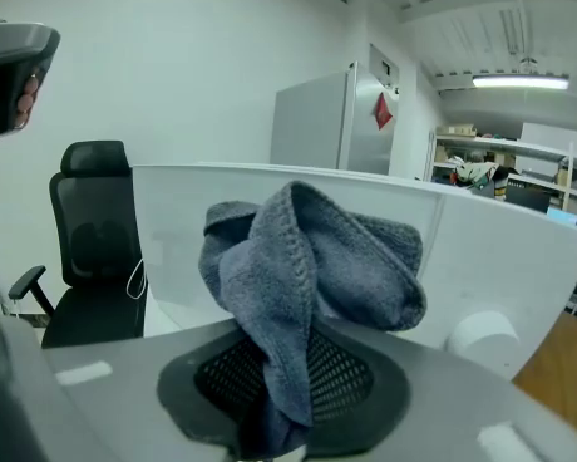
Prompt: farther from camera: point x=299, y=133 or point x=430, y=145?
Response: point x=430, y=145

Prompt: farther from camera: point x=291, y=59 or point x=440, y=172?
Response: point x=440, y=172

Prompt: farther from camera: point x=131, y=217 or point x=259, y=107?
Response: point x=259, y=107

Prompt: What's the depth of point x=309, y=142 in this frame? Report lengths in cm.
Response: 86.9 centimeters

